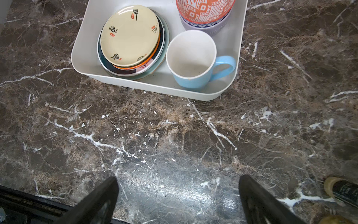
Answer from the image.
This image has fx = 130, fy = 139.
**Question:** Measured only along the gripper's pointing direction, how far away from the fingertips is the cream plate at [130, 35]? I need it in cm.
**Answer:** 31.1 cm

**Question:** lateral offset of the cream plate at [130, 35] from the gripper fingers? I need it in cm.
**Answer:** left: 12.1 cm

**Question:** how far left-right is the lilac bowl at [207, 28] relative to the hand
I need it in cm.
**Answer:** right: 6.0 cm

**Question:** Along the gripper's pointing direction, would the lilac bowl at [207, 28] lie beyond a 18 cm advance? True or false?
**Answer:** true

